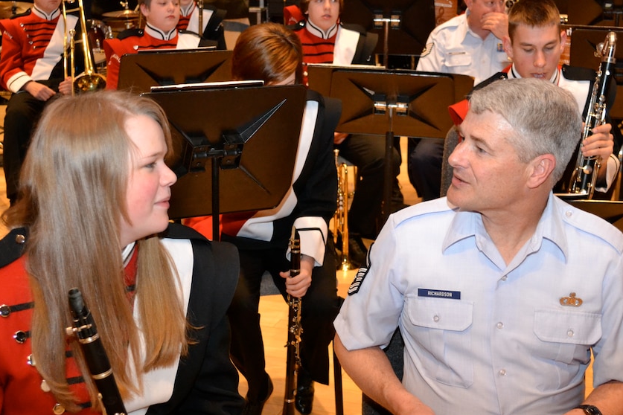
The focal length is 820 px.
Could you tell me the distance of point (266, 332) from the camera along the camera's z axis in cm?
375

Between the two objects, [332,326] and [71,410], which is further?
[332,326]

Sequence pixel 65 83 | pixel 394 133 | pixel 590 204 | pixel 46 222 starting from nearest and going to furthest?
pixel 46 222, pixel 590 204, pixel 394 133, pixel 65 83

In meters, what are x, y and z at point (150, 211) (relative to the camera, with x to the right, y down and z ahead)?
(-0.30, 0.01, 1.55)

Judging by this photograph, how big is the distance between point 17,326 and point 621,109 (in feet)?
12.2

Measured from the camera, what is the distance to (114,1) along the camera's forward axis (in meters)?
8.52

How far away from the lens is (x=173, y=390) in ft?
5.34

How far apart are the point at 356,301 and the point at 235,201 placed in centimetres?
78

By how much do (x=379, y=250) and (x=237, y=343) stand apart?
3.74 ft

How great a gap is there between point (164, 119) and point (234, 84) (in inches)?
29.2

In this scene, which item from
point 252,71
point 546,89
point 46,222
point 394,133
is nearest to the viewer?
point 46,222

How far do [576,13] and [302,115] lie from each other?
11.8 feet

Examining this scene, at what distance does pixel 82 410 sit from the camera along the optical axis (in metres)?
1.53

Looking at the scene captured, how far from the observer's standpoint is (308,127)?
2882 mm

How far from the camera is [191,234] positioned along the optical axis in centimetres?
171

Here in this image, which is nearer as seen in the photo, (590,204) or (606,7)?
(590,204)

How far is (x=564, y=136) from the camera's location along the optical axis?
185 cm

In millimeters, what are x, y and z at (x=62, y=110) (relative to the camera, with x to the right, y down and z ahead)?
(-462, -180, 1520)

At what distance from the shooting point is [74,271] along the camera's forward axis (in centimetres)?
148

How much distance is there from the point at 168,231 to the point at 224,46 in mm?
4255

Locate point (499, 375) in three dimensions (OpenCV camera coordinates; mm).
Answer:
(413, 368, 1800)

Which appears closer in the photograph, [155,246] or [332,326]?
[155,246]

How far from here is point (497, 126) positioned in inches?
71.7
